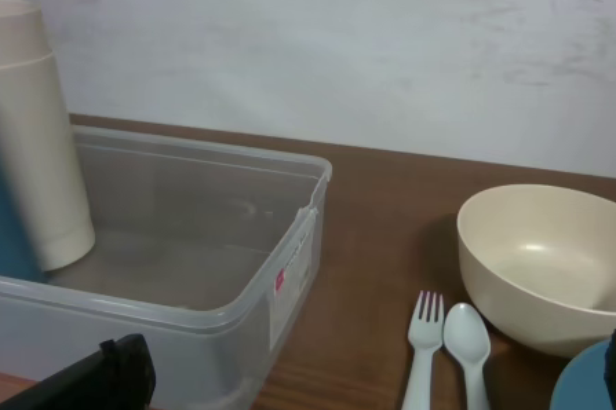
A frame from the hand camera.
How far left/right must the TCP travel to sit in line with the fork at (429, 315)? Best guess: 0.05 metres right.
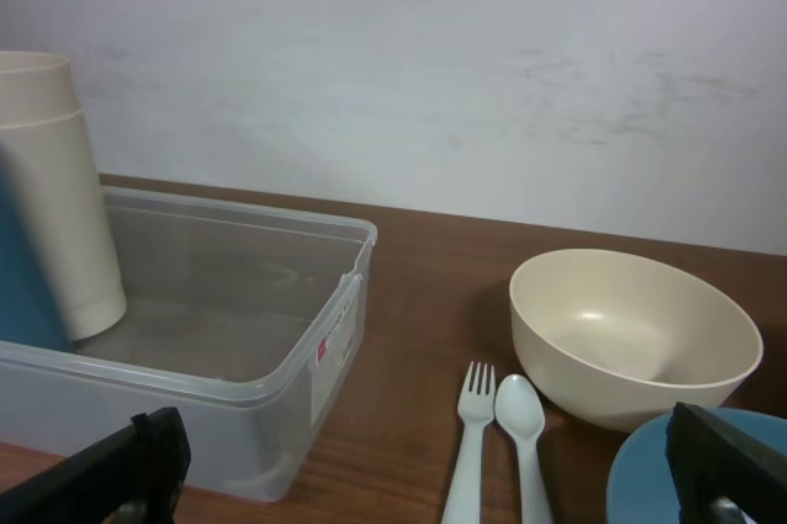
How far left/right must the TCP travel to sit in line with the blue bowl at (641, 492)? Best guess: 0.11 metres right.
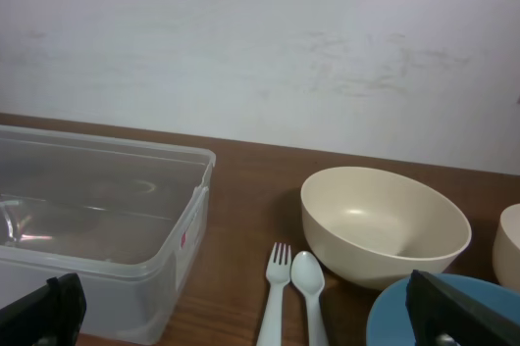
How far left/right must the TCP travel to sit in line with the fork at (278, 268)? Best guess: 0.04 metres right.
